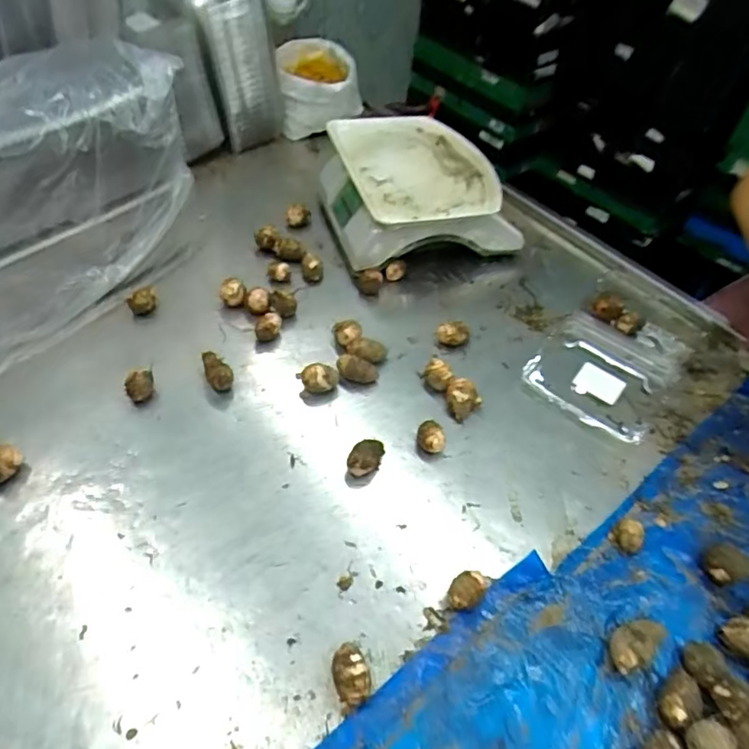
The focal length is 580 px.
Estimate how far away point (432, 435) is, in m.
0.71
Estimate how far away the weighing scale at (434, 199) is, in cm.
97.3
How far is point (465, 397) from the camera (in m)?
0.75
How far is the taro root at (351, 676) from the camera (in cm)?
53.8
